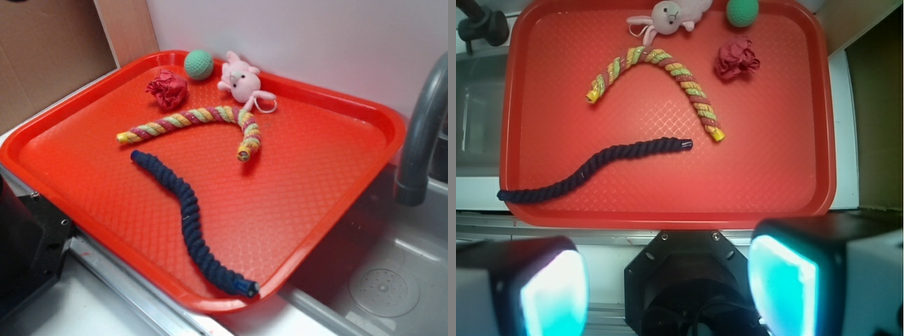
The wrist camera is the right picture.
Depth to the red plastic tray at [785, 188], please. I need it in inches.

11.3 inches

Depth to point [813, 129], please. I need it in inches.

11.5 inches

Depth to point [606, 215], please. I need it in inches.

10.8 inches

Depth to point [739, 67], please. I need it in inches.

10.9 inches

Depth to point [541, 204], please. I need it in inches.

10.9 inches

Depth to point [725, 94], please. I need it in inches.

11.5 inches

